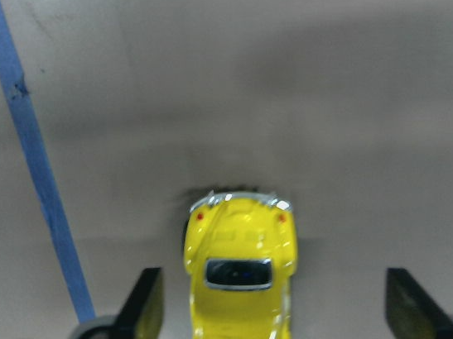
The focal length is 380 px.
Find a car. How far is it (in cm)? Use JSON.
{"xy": [240, 240], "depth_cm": 14.5}
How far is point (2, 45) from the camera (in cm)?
14.9
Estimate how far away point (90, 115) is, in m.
0.16
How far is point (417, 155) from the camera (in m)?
0.16
